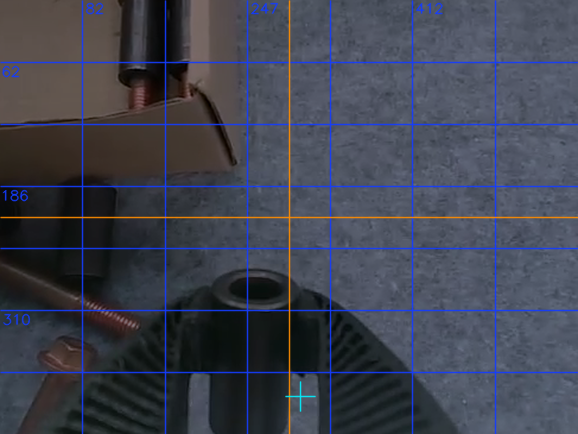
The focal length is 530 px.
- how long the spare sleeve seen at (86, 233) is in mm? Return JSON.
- {"result_mm": 40}
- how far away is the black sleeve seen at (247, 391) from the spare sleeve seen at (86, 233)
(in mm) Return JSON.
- {"result_mm": 105}
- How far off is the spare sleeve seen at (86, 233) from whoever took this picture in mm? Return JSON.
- {"result_mm": 191}
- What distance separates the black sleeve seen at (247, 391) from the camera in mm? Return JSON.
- {"result_mm": 117}
